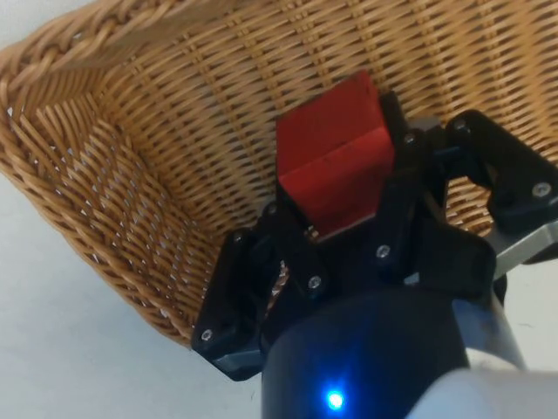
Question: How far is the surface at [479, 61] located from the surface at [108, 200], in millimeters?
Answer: 189 mm

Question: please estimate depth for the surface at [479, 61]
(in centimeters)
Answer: 25.3 cm

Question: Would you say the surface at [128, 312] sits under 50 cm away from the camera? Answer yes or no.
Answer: Yes

